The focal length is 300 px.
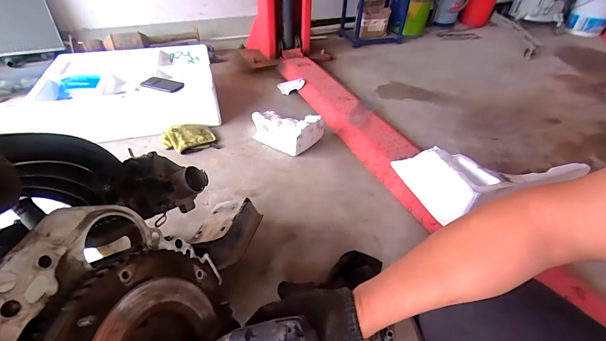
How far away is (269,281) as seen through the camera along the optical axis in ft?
2.53

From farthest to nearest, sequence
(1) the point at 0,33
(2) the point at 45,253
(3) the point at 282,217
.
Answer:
1. (1) the point at 0,33
2. (3) the point at 282,217
3. (2) the point at 45,253

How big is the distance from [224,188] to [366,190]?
19.49 inches

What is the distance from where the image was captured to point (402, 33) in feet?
8.10

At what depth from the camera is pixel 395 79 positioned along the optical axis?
1882 mm

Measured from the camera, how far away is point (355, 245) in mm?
872

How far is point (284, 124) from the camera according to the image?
1.28 m

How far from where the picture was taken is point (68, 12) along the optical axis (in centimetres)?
166.6

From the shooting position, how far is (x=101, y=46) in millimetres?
1603

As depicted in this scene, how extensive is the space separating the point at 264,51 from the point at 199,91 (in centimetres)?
95.4

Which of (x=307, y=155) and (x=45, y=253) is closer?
(x=45, y=253)

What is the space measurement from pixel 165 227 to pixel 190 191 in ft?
1.32

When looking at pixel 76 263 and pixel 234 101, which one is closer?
pixel 76 263

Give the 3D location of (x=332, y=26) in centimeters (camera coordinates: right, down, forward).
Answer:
(25.9, -125.2, 260.4)

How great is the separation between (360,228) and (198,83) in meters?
0.85

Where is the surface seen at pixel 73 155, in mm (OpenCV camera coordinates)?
(-338, -22, 441)

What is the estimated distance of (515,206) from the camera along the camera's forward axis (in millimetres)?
324

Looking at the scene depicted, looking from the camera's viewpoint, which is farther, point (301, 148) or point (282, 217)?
point (301, 148)

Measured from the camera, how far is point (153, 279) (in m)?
0.35

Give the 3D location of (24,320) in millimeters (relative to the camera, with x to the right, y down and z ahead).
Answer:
(-247, 133, 266)

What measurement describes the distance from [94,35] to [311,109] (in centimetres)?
137.9

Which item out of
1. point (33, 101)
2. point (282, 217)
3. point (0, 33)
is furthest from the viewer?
point (0, 33)

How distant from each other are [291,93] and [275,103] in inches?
6.75
